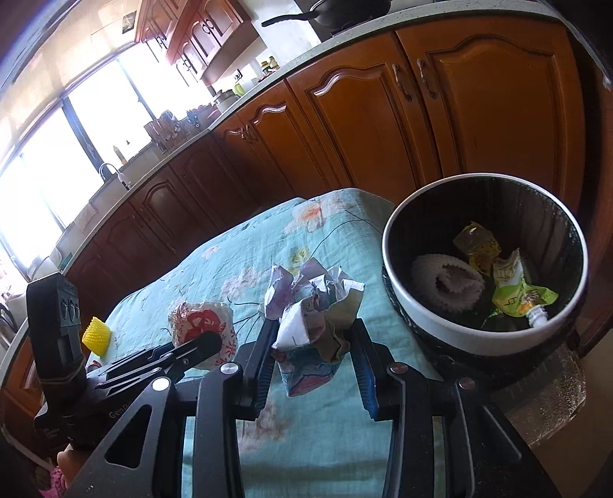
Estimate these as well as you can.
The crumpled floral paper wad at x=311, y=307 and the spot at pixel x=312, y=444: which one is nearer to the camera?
The crumpled floral paper wad at x=311, y=307 is closest.
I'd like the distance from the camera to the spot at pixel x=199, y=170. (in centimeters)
Close to 143.8 cm.
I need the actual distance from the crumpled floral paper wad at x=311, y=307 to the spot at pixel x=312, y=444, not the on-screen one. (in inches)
Around 4.3 in.
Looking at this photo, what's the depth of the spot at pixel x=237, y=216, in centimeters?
170.2 cm.
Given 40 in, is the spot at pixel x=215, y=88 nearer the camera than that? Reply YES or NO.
NO
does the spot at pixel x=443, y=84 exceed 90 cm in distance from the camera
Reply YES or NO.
NO
